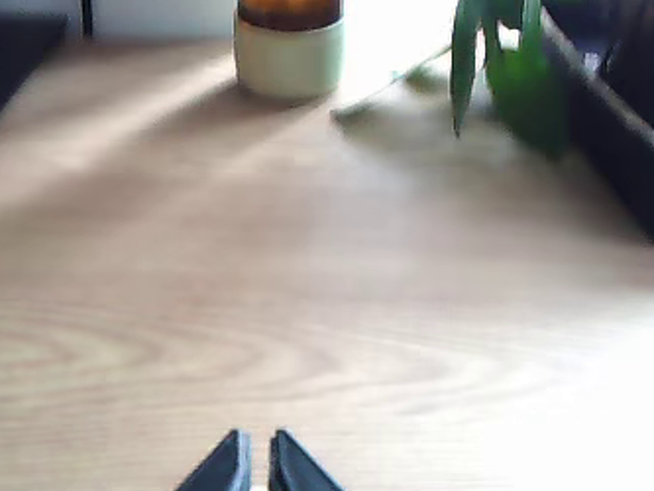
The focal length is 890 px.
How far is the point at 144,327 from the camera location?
12.97 inches

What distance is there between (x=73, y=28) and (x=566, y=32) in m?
0.311

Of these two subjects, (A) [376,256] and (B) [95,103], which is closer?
(A) [376,256]

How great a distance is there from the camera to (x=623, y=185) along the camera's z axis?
41.5cm

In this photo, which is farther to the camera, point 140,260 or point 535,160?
point 535,160

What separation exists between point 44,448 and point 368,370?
4.47 inches

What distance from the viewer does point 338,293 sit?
0.352m

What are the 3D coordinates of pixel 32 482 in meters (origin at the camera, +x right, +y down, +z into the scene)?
(-0.091, 0.073, 0.265)

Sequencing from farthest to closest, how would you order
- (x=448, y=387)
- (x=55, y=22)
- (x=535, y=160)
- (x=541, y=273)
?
(x=55, y=22) → (x=535, y=160) → (x=541, y=273) → (x=448, y=387)

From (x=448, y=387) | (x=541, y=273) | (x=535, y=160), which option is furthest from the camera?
(x=535, y=160)

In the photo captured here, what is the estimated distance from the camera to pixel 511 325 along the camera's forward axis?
0.340 metres

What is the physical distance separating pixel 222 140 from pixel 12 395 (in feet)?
0.664

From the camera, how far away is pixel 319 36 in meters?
0.481

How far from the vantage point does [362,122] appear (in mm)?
481

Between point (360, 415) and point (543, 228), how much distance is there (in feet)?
0.477

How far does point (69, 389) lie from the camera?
11.80 inches

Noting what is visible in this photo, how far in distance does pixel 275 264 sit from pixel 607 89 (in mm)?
209

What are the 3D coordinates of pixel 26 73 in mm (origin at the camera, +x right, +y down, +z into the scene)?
(-175, -100, 509)

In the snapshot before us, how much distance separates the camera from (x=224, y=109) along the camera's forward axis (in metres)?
0.491

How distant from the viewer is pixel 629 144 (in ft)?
1.335

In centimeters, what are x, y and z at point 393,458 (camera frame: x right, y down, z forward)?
(2.1, 6.7, 28.1)

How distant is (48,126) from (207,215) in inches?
5.00
